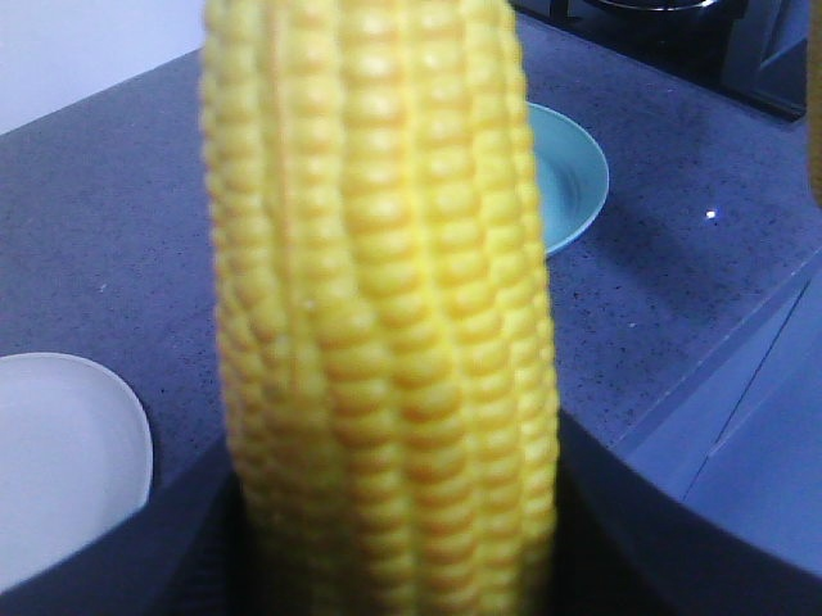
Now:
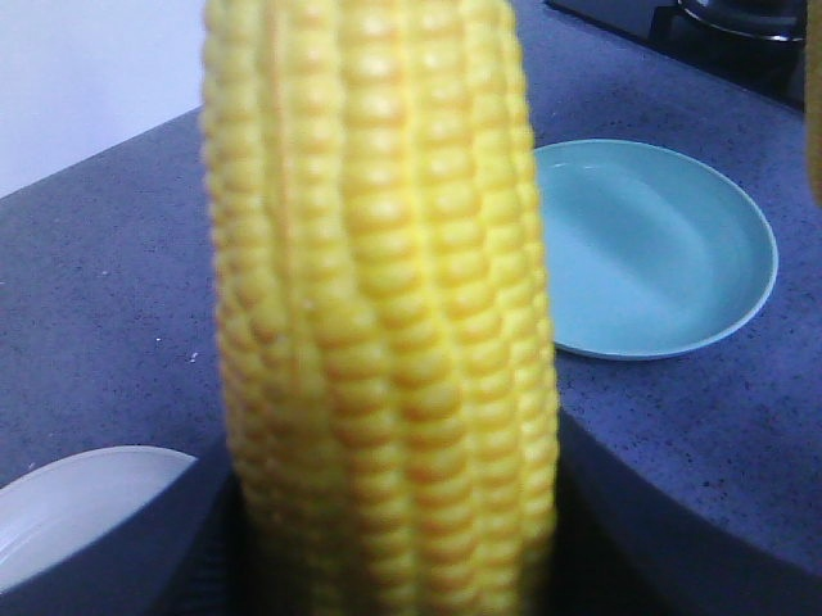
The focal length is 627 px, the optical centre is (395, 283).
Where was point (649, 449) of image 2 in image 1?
hidden
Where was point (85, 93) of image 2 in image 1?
[31, 68]
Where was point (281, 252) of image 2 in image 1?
moved
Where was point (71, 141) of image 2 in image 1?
[19, 114]
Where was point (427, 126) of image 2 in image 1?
moved
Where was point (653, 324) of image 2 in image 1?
hidden
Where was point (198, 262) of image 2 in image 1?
[128, 219]
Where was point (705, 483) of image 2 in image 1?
hidden
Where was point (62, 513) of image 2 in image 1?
out of view
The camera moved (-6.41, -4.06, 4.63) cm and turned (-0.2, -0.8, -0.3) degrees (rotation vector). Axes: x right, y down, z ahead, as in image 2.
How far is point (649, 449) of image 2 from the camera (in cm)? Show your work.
Match in image 1: hidden, so can't triangulate
Estimated depth ≈ 35.3 cm
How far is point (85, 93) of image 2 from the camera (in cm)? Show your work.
Match in image 1: (31, 68)
Lens distortion: small
Without the rotation = (31, 68) rotated by (0.2, 0.8, 0.3) degrees = (43, 65)
Parallax in x = 43 − 85 = -42 px
Pixels from centre = 43 − 395 = -352 px
Depth = (focal length × move right − pixels from centre × move ahead) / parallax = (627 × (-6.41) − (-352) × 4.63) / (-42) = (-4019.07 − (-1629.76)) / (-42) = -2389.31 / (-42) = 56.9 cm
